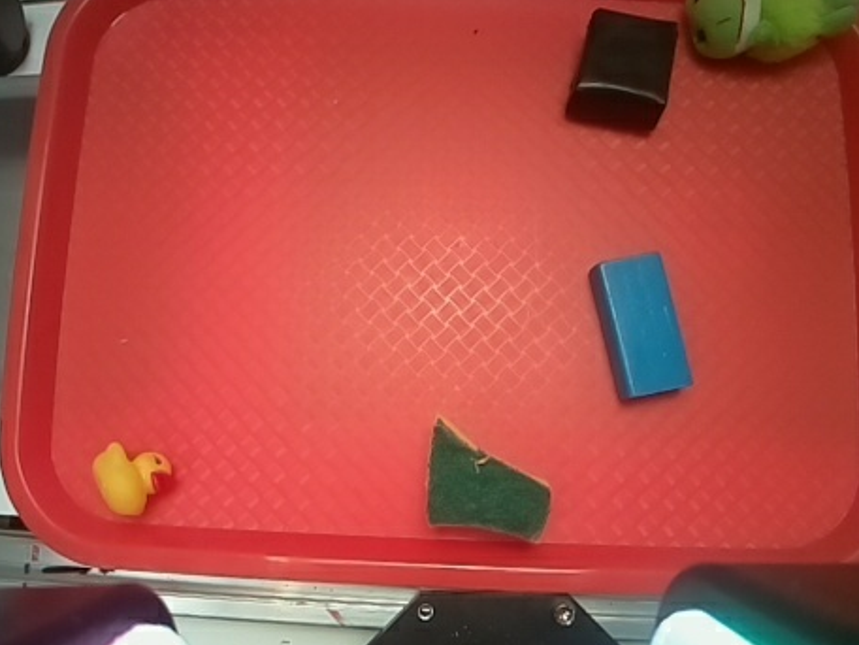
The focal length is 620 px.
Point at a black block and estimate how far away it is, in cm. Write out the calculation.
Pixel: (622, 68)
Edges: (580, 63), (669, 80)
Size in the image = √((669 − 580)² + (80 − 63)²) = 91 px
Physical size ≈ 4.4 cm
Distance = focal length × physical size / size in the image = 620 × 4.4 / 91 = 30.0 cm
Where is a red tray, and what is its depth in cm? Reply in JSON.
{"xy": [449, 564], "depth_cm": 26.8}
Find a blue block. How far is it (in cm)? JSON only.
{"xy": [641, 325], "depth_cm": 28.4}
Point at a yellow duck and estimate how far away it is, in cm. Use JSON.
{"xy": [127, 481], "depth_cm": 27.1}
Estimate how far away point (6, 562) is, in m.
0.29
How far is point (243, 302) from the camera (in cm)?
29.8
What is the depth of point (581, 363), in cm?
29.2
